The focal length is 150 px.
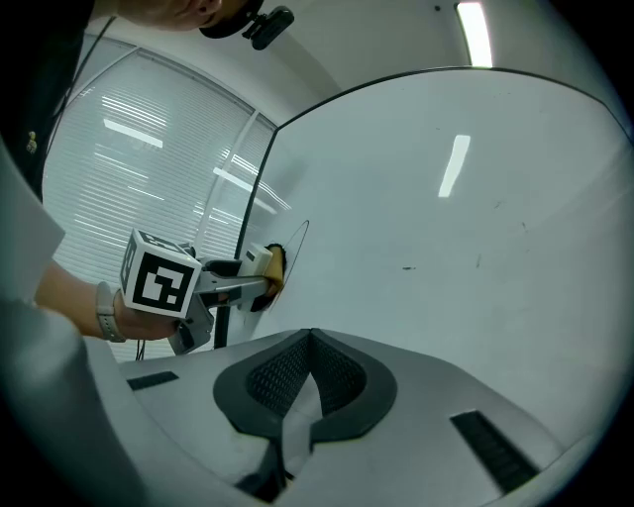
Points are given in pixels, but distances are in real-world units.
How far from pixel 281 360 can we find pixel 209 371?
0.037 metres

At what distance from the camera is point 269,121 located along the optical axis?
0.910 m

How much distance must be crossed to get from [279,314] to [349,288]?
4.76 inches

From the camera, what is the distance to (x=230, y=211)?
77.2 cm

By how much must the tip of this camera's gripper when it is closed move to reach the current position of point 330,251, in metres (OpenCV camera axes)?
(0.025, -0.055, 0.094)

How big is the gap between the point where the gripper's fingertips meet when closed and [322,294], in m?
0.085

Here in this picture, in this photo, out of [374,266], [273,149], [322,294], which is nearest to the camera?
[374,266]

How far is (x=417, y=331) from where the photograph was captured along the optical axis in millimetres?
122

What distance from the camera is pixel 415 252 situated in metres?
0.142

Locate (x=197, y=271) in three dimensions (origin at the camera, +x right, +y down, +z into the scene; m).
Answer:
(-0.122, 0.020, 0.129)

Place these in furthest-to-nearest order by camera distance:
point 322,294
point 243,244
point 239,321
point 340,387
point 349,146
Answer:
point 243,244, point 239,321, point 349,146, point 322,294, point 340,387

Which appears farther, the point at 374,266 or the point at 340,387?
the point at 374,266

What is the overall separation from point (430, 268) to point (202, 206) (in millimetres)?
933

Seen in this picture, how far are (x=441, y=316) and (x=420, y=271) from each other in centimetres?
4.9

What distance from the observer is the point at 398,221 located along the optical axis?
0.522ft

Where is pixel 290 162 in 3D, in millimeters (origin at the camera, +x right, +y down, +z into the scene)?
(-60, -208, 315)

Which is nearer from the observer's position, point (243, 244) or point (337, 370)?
point (337, 370)

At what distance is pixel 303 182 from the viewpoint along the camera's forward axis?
0.269m

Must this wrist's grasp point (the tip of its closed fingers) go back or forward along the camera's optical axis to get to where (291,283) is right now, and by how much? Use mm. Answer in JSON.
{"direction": "forward", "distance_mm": 117}

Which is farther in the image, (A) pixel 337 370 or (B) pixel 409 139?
(B) pixel 409 139

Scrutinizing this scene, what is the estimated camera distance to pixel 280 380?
0.218 ft

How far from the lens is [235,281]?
0.600 feet

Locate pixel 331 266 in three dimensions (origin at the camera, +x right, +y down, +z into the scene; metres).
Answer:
(0.019, 0.019, 0.194)

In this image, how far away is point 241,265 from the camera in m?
0.246

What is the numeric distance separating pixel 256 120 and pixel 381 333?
4.514ft

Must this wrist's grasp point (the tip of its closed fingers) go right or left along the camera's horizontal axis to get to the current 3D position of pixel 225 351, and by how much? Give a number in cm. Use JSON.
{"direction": "left", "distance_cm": 4.2}

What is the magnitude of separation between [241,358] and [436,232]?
0.637ft
